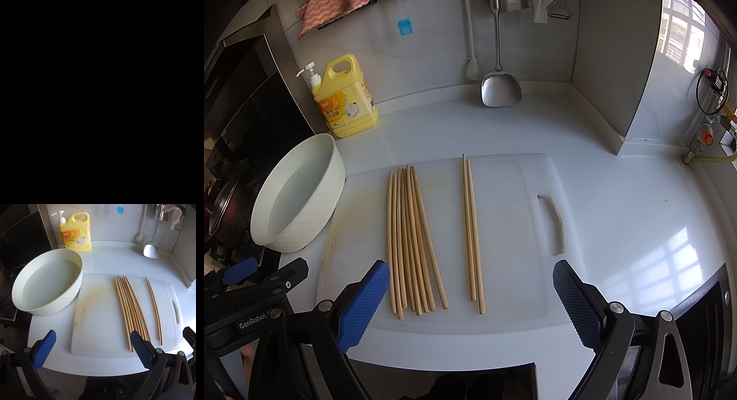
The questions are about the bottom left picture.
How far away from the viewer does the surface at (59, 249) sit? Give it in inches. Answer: 12.8
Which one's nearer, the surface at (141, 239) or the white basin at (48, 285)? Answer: white basin at (48, 285)
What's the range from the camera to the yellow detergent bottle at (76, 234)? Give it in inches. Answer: 12.8
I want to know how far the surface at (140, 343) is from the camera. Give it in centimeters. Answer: 8.3
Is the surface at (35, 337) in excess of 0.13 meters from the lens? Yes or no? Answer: Yes.
